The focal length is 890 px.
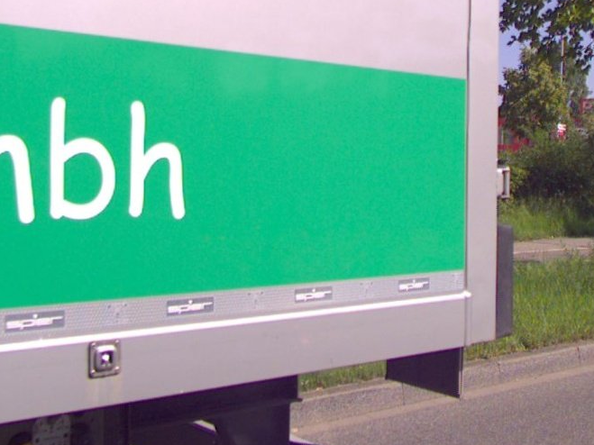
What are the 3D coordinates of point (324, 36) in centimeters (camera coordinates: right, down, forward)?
(6, -37, 181)

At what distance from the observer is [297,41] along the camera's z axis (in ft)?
5.75

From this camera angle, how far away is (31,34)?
1444 mm

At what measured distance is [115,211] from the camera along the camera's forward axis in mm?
1961

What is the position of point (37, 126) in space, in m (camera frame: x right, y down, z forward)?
(-0.46, -0.17, 1.58)

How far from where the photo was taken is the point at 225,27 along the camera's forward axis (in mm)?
1621

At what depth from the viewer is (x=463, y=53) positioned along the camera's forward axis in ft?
7.50

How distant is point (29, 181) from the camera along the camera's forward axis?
4.89 ft

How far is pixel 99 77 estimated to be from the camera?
150 cm

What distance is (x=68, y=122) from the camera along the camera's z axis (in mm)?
1500

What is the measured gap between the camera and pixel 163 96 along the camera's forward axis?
1.56 m

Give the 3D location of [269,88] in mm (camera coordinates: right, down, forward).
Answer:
(-60, -280, 1921)

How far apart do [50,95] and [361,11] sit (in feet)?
2.87
